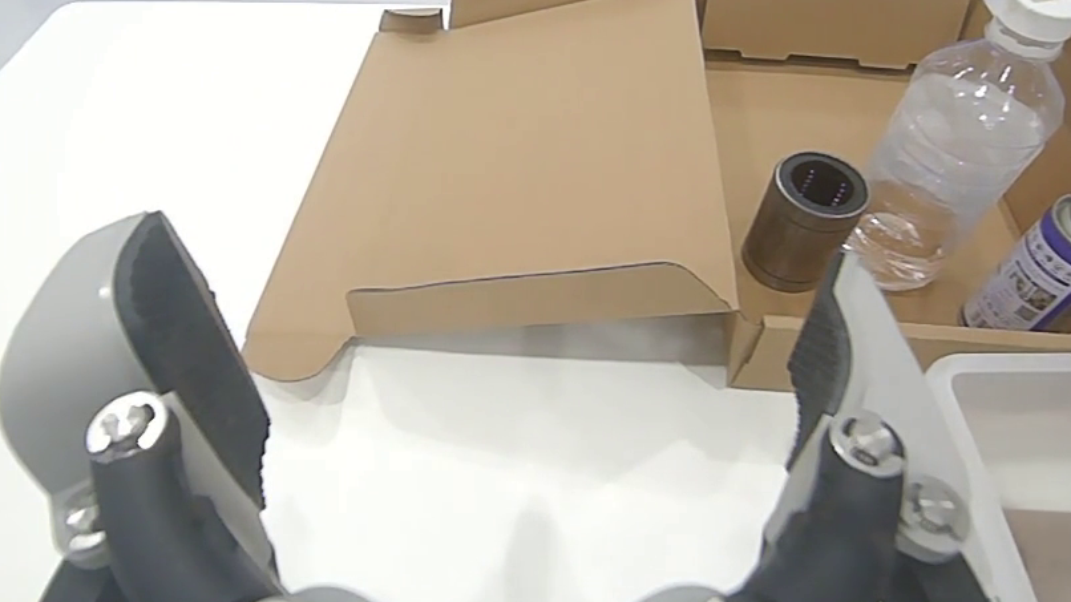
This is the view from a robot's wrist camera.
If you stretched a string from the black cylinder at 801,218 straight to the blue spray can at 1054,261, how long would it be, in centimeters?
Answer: Just about 11.6 centimeters.
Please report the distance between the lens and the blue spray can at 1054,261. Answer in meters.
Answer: Roughly 0.293 meters from the viewpoint.
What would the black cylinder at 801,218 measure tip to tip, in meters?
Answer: I'd put the black cylinder at 801,218 at 0.083 meters.
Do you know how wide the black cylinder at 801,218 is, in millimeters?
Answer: 47 millimeters wide.
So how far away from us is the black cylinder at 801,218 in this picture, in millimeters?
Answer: The depth is 334 millimeters.
